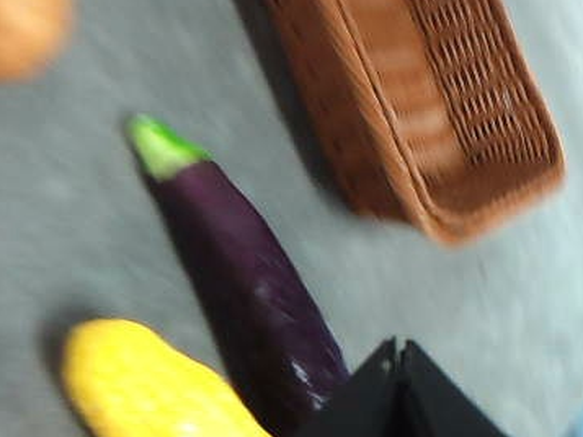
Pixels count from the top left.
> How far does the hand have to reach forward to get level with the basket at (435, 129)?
About 350 millimeters along the axis.
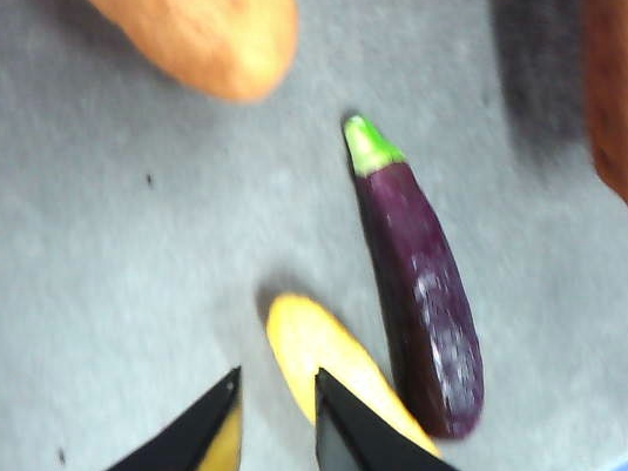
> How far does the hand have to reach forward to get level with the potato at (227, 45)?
About 92 millimeters along the axis.
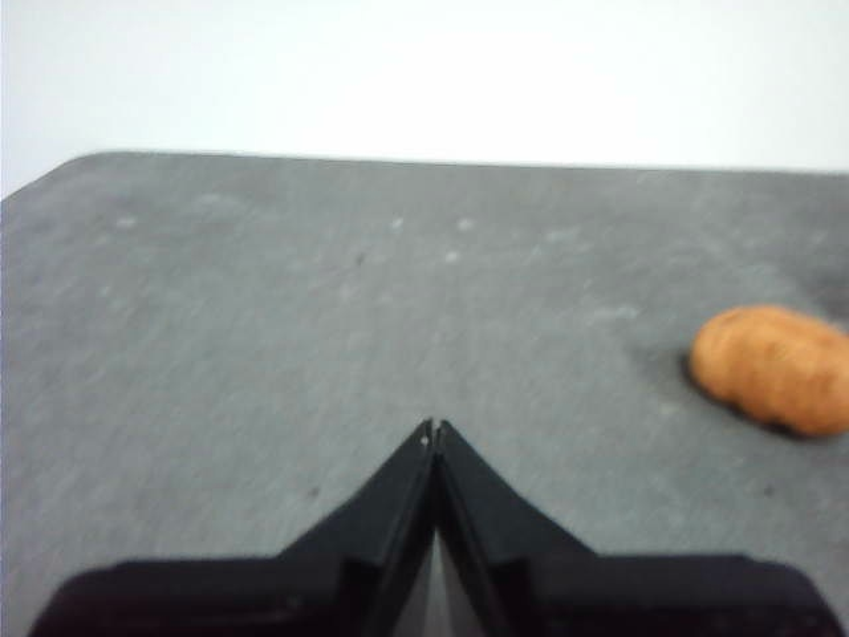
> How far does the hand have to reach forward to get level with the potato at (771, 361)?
About 170 millimeters along the axis.
